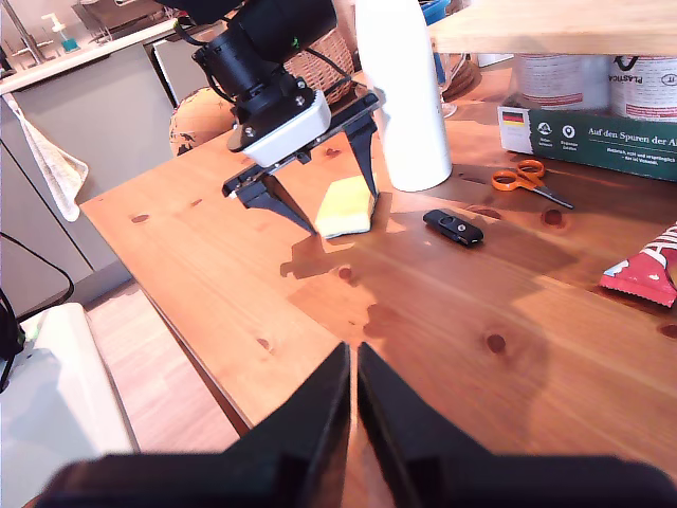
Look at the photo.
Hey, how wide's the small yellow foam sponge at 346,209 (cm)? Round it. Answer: 6 centimetres
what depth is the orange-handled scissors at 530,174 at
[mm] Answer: 480 millimetres
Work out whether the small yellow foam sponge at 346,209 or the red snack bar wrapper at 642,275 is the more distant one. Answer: the small yellow foam sponge
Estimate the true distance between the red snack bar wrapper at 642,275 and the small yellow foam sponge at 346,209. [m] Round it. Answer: 0.27 metres
